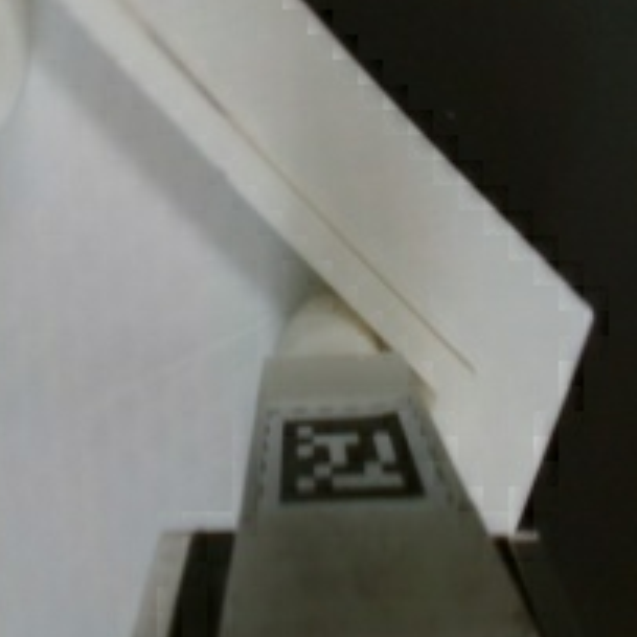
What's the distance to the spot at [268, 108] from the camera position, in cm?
It's 11.2 centimeters away.
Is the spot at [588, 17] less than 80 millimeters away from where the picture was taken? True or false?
False
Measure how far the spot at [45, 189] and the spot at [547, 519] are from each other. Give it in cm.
Somewhere around 15.8 centimeters.
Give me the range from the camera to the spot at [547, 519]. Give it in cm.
The depth is 15.4 centimeters.
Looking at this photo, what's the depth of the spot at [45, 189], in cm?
Estimated at 13.9 centimeters.
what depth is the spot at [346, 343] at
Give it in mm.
Around 123 millimeters.
